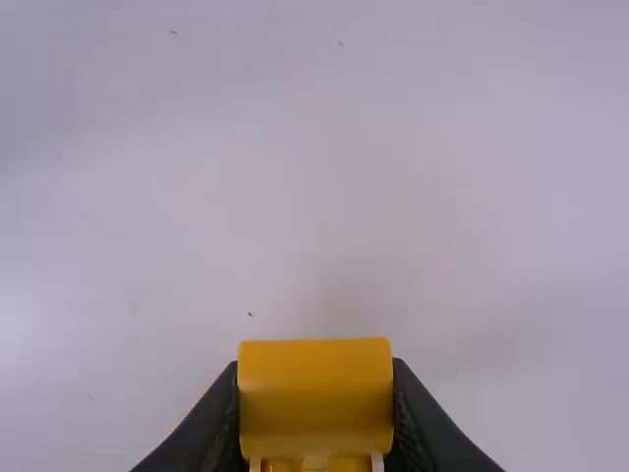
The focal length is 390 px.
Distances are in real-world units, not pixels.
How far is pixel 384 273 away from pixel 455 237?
0.04 metres

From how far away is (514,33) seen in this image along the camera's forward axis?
211 millimetres

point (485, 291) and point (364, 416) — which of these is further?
point (485, 291)

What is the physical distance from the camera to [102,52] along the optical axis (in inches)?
8.58

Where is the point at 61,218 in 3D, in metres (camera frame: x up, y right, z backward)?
(0.012, -0.138, -0.208)

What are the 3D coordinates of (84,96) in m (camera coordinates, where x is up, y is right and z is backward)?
(0.081, -0.131, -0.215)

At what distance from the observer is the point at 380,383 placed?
7.7 centimetres

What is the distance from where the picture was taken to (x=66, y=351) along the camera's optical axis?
200mm

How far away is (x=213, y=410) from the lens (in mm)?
68

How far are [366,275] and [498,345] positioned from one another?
0.246ft

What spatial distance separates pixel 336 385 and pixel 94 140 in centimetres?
20.4

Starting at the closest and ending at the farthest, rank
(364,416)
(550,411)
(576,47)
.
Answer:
1. (364,416)
2. (550,411)
3. (576,47)

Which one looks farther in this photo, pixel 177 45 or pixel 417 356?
pixel 177 45

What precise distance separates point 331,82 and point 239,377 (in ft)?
0.58

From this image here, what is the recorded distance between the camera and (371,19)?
0.704ft

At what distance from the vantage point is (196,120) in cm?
21.1

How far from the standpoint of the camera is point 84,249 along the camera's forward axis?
206 millimetres
